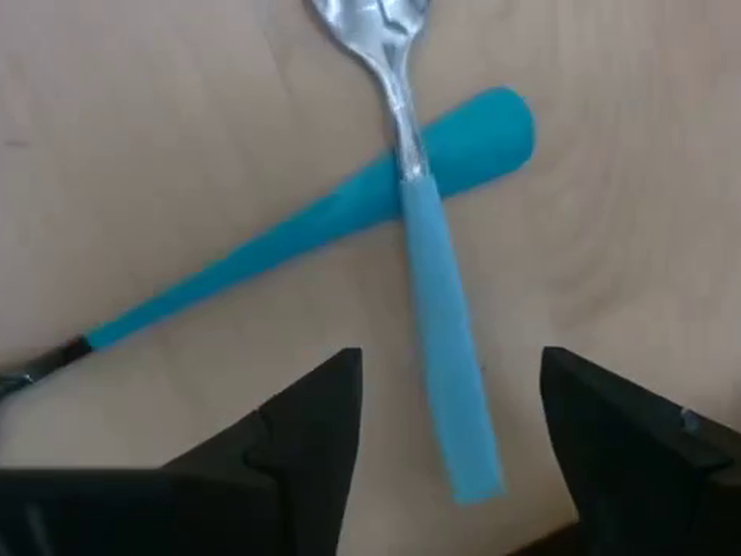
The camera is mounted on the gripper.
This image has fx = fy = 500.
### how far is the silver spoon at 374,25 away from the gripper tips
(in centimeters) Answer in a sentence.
The separation between the fingertips and the silver spoon at 374,25 measures 7.5 centimeters.

